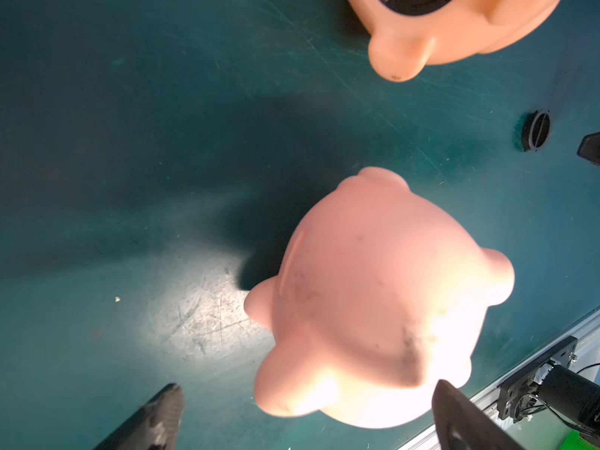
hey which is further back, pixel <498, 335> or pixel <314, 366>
pixel <498, 335>

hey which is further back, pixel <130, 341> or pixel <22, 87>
pixel <130, 341>

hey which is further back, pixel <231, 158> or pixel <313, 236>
pixel <231, 158>

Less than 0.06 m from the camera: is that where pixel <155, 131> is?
No.

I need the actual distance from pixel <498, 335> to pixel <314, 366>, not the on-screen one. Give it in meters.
0.356

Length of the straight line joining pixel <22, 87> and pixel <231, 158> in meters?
0.083

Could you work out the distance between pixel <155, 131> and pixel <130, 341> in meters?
0.110

